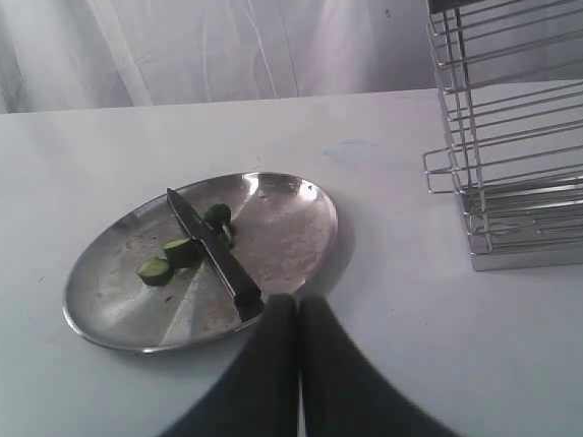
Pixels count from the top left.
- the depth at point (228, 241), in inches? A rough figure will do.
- 20 inches or so.
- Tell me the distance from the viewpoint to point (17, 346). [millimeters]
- About 444 millimeters from the camera.
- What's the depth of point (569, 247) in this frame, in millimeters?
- It's roughly 394 millimeters from the lens.
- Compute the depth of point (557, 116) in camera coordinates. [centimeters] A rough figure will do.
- About 60 centimeters from the camera.
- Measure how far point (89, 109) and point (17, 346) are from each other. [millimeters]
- Looks like 782 millimeters.
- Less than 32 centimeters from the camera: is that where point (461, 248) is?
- No
